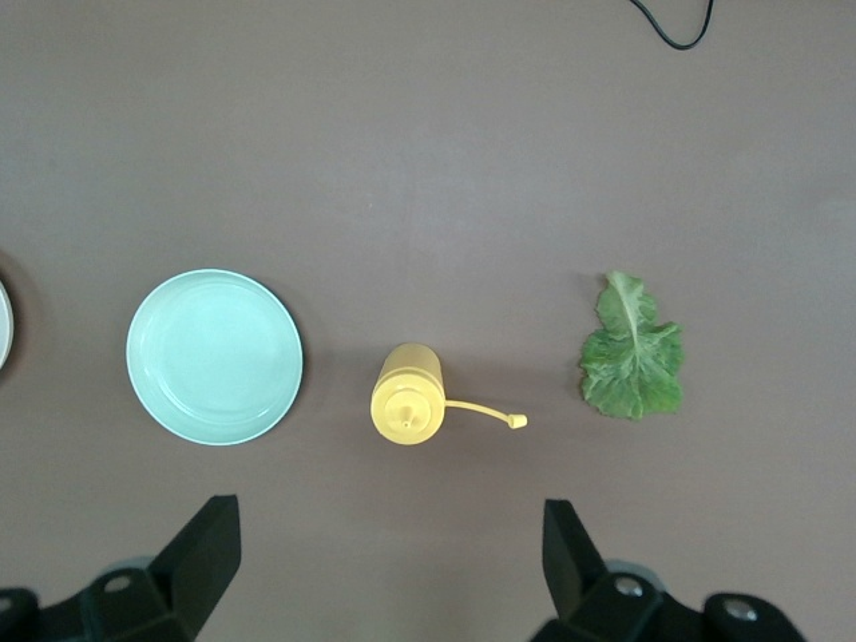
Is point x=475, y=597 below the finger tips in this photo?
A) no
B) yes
B
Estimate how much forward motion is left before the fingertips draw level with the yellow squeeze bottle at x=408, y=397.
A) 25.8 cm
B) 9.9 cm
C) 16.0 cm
A
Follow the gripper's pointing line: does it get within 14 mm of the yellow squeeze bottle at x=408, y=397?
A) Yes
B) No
B
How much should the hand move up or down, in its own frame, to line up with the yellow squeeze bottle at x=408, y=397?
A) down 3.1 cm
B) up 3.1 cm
A
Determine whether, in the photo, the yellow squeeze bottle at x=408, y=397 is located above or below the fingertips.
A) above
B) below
A
